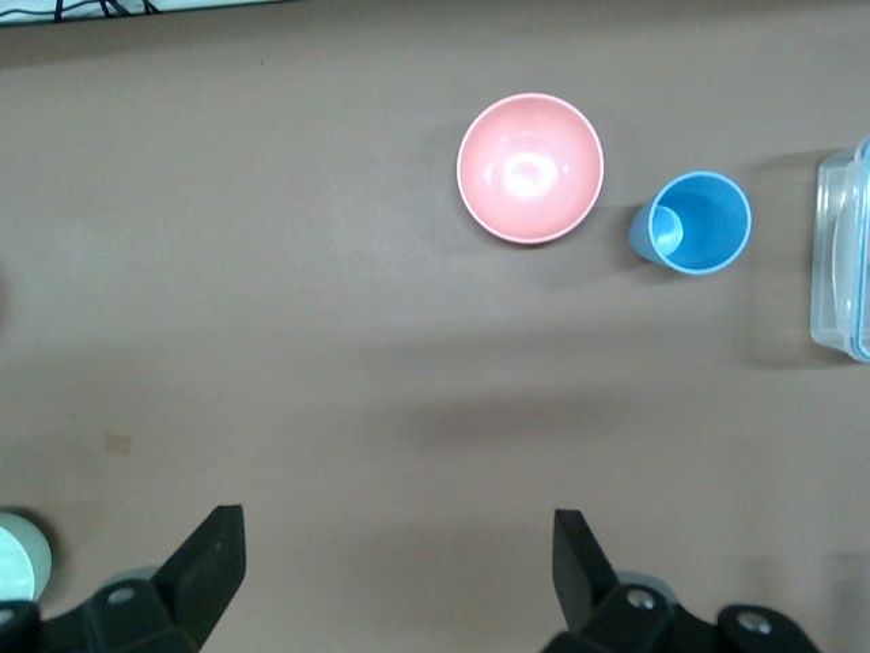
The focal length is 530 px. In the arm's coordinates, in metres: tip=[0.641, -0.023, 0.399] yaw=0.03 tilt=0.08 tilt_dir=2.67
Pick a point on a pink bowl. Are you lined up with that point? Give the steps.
Pink bowl: at (529, 168)
Where the gripper would land: (451, 355)
Offset right in the image: about 0.081 m
Offset up in the image: about 0.192 m
Image right, in the arm's axes = (cos(yaw), sin(yaw)) = (cos(0.03), sin(0.03)) = (1.000, 0.030)
Image up, in the arm's axes = (-sin(yaw), cos(yaw)) = (-0.030, 1.000)
Move = offset right * image right + offset up * image up = 0.081 * (1.000, 0.030) + 0.192 * (-0.030, 1.000) = (0.075, 0.194) m
Goal = tip + move = (0.641, -0.023) + (0.075, 0.194) = (0.716, 0.171) m
Distance to move = sqrt(0.075^2 + 0.194^2) = 0.208 m
Lined up (within 0.02 m)? 0.208 >= 0.02, so no
